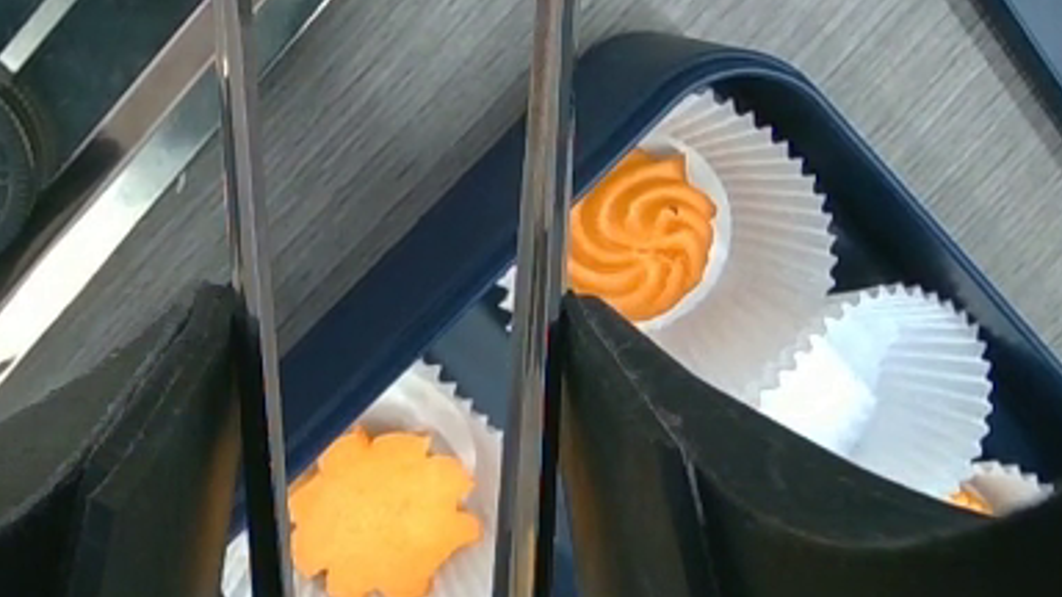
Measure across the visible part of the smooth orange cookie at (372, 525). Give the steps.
Real size ≈ 3.8 cm
Edge pixels: (324, 577), (438, 456)
Apparent size = √((438 − 324)² + (577 − 456)²) = 166 px
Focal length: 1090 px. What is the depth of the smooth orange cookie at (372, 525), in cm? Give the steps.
Depth = focal length × real size / apparent size = 1090 × 3.8 / 166 = 25.0 cm
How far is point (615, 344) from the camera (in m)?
0.12
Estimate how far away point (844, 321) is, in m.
0.23
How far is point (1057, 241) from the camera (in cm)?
26.7
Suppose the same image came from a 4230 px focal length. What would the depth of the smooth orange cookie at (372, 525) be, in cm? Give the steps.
Depth = focal length × real size / apparent size = 4230 × 3.8 / 166 = 96.8 cm
